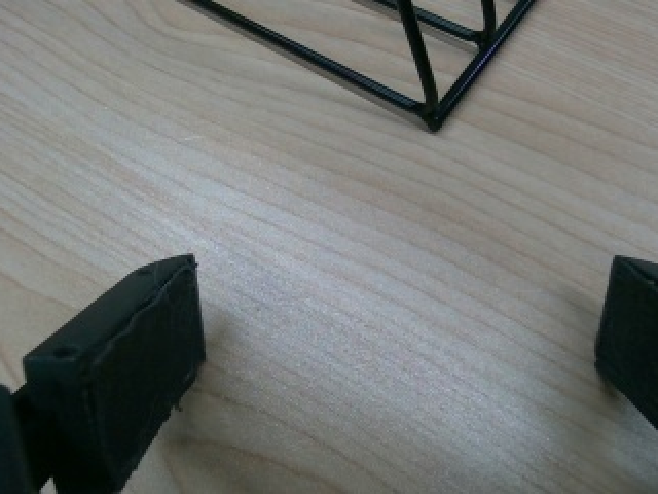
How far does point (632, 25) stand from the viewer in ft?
0.43

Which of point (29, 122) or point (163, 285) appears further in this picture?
point (29, 122)

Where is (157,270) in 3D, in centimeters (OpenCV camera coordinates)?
(-3.0, 0.4, 8.1)

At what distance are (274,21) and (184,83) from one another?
1.39 inches

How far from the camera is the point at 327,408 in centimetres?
9.3

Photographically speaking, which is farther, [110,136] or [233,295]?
[110,136]

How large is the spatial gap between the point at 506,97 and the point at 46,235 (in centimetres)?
12.7

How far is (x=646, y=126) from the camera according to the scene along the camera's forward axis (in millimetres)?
117

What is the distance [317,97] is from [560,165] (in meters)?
0.07

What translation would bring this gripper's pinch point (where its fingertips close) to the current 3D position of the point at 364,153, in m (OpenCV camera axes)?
(-0.007, -0.033, 0.008)

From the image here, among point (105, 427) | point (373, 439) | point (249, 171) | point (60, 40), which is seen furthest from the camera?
point (60, 40)

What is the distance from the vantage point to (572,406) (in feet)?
0.29

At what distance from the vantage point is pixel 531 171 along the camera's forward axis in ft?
0.37

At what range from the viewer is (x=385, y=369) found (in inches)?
3.75

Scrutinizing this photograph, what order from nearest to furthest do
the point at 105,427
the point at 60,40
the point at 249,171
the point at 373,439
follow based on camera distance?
1. the point at 105,427
2. the point at 373,439
3. the point at 249,171
4. the point at 60,40

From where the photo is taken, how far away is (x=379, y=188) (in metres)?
0.11

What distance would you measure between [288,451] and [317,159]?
0.07 meters

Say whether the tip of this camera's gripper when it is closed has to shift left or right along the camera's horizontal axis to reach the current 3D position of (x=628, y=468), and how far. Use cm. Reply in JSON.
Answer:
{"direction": "right", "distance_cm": 4.3}

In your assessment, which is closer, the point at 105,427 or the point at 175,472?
the point at 105,427

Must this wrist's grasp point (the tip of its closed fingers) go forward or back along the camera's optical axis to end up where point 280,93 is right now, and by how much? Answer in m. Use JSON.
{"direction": "forward", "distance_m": 0.018}

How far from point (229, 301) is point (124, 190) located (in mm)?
43

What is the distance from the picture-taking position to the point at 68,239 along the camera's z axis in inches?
4.50

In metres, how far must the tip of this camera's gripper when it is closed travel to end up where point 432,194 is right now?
0.02

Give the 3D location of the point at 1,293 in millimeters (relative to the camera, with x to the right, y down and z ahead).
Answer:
(-77, 11, 109)

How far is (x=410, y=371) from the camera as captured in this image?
0.311ft

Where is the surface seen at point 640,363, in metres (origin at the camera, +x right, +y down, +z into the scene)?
(0.054, 0.020, 0.073)
